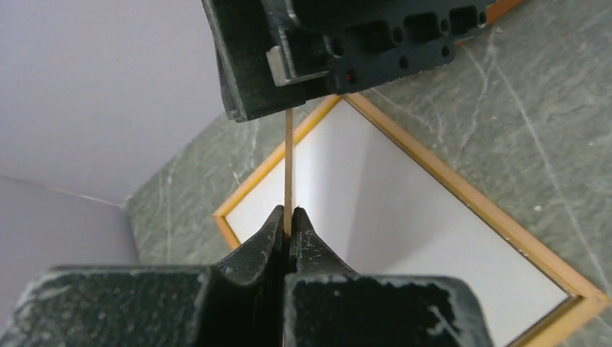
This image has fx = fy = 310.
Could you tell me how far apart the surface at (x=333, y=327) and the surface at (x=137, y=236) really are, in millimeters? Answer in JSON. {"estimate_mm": 746}
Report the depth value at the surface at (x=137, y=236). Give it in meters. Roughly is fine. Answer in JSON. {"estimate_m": 0.67}
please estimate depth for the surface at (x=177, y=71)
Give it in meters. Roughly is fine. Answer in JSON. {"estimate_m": 0.55}
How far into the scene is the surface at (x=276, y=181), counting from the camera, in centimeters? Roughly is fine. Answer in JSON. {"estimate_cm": 55}
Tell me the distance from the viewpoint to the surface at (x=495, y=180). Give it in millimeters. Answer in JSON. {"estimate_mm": 403}
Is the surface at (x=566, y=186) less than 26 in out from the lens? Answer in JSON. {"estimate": true}
